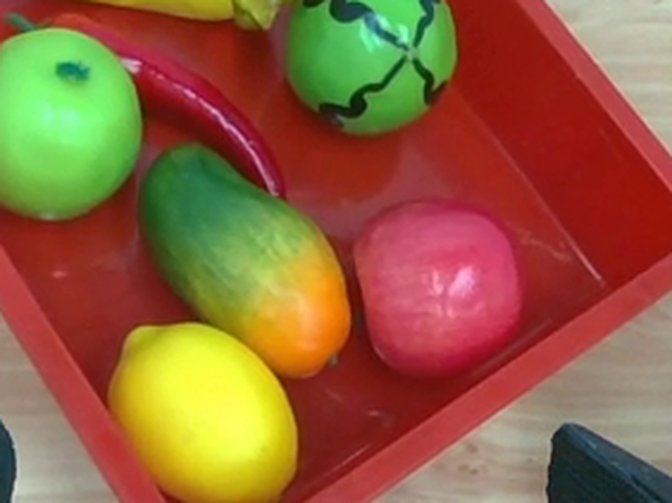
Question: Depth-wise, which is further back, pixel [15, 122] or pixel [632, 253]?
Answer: pixel [632, 253]

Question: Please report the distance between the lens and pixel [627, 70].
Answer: approx. 55.9 centimeters

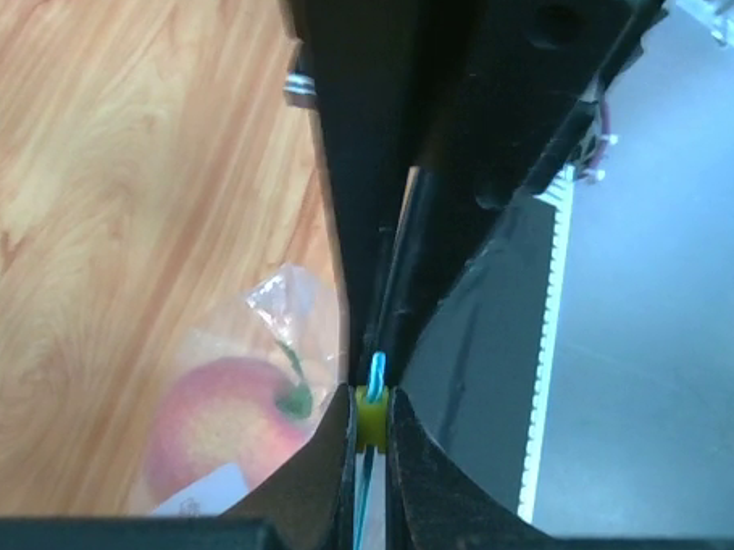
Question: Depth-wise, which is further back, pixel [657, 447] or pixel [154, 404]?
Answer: pixel [657, 447]

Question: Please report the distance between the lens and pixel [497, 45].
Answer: approx. 9.6 centimeters

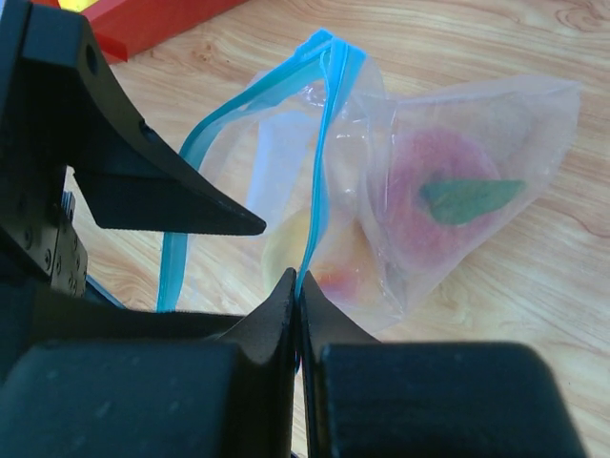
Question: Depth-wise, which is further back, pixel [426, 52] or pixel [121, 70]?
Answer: pixel [121, 70]

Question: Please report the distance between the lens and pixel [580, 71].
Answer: approx. 21.0 centimeters

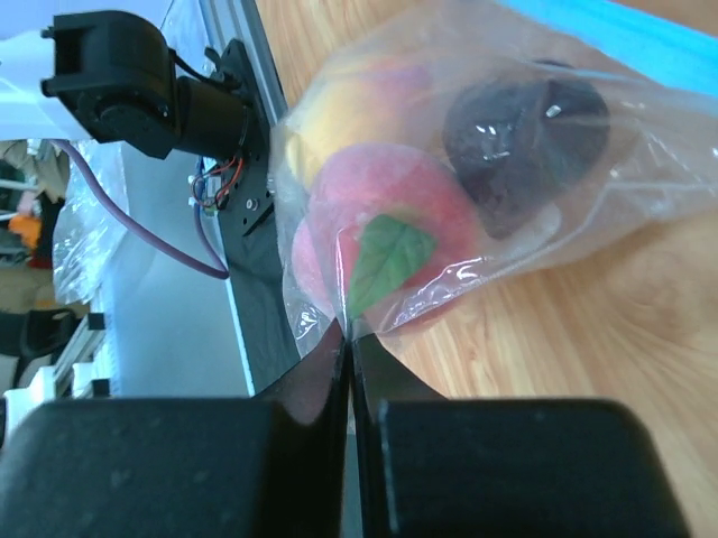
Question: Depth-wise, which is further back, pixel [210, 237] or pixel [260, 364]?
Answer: pixel [210, 237]

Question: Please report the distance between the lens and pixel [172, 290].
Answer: approx. 51.5 centimeters

